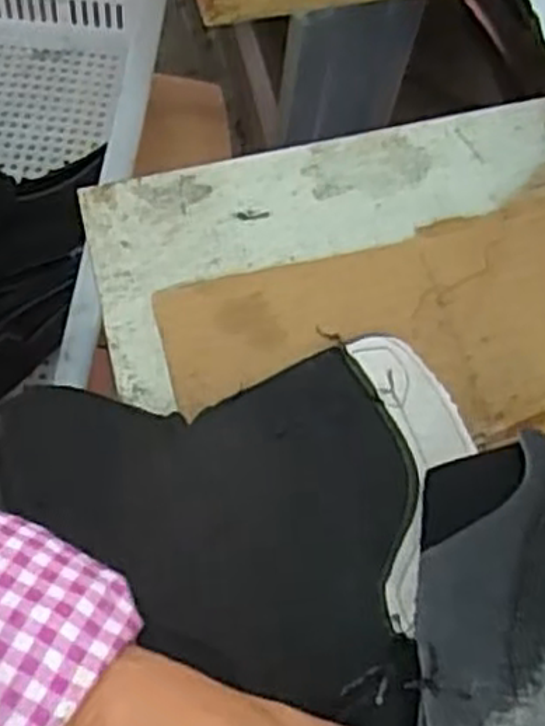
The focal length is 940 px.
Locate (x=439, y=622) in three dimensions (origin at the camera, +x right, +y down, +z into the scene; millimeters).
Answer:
(47, 74, 286)

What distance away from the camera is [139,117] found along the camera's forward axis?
914 mm

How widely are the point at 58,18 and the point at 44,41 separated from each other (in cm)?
2.7

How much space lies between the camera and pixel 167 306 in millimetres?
439

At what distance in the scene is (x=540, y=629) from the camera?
293 mm

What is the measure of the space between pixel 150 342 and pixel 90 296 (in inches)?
7.42

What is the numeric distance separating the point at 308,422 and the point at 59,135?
1.976 ft

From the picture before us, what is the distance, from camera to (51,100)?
2.917ft

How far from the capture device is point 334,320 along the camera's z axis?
17.14 inches

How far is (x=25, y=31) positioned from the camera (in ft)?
2.932

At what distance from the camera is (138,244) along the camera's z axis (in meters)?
0.454

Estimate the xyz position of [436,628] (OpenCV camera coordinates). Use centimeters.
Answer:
(4.7, 7.6, 28.5)

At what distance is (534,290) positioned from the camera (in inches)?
17.66

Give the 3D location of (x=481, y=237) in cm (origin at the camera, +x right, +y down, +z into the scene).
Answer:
(10.0, -6.2, 46.0)

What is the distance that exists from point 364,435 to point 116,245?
157 mm

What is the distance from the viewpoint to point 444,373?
1.398 feet
